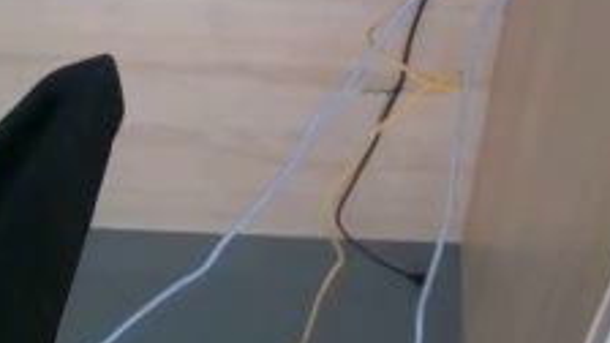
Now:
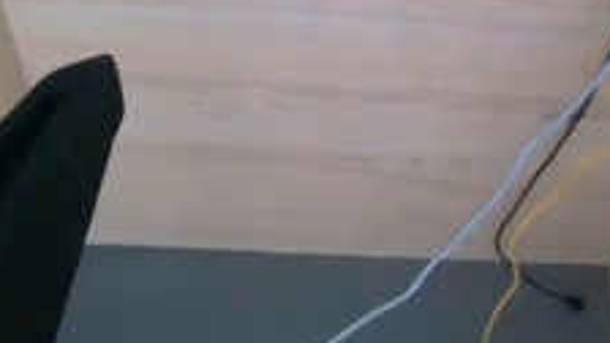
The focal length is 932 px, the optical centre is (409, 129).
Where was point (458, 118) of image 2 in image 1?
[279, 92]
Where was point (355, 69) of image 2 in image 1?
[167, 42]
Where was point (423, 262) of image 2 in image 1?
[272, 240]
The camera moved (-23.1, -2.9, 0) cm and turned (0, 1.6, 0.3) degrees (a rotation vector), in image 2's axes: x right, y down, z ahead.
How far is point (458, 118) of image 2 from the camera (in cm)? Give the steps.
In image 1: (279, 92)
Lens distortion: small
With the camera's turn undone = (279, 92) rotated by (0, -1.6, -0.3) degrees = (252, 93)
Shift in x = 252 - 458 = -206 px
Pixels from centre = 252 - 409 = -157 px
Depth = (focal length · move right - pixels from centre · move ahead) / shift = (932 · (-23.1) - (-157) · 0) / (-206) = (-21529.2 - 0) / (-206) = -21529.2 / (-206) = 104.5 cm
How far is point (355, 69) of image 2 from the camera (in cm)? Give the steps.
In image 1: (167, 42)
Lens distortion: small
With the camera's turn undone = (167, 42) rotated by (0, -1.6, -0.3) degrees = (139, 43)
Shift in x = 139 - 355 = -216 px
Pixels from centre = 139 - 409 = -270 px
Depth = (focal length · move right - pixels from centre · move ahead) / shift = (932 · (-23.1) - (-270) · 0) / (-216) = (-21529.2 - 0) / (-216) = -21529.2 / (-216) = 99.7 cm
